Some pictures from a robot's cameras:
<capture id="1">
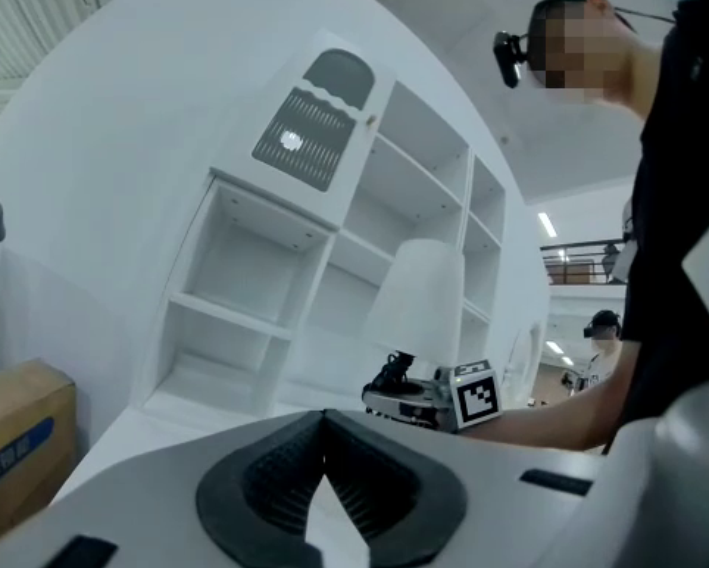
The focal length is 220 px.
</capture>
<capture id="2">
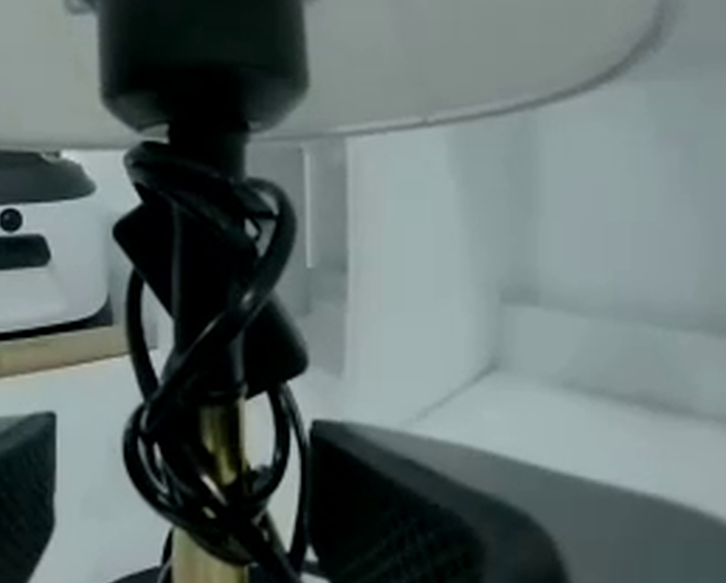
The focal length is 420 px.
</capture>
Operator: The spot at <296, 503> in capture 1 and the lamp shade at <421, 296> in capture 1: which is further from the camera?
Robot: The lamp shade at <421, 296> in capture 1 is farther.
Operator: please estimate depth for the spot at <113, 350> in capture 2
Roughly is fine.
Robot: 66 cm from the camera.
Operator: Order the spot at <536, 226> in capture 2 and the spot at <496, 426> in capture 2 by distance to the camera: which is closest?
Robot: the spot at <496, 426> in capture 2
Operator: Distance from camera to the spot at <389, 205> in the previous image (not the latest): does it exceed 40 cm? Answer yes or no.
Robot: yes
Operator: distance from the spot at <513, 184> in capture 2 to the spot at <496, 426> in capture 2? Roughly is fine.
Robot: Somewhere around 23 cm.
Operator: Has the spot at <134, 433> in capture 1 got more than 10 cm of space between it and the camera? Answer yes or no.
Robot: yes
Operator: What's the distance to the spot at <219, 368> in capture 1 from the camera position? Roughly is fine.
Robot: Approximately 55 cm.
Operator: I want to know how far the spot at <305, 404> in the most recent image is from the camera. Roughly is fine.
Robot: It's 39 cm away.
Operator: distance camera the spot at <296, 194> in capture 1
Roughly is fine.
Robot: 44 cm or so.
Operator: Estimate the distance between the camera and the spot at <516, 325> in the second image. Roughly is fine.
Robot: 44 cm, roughly.
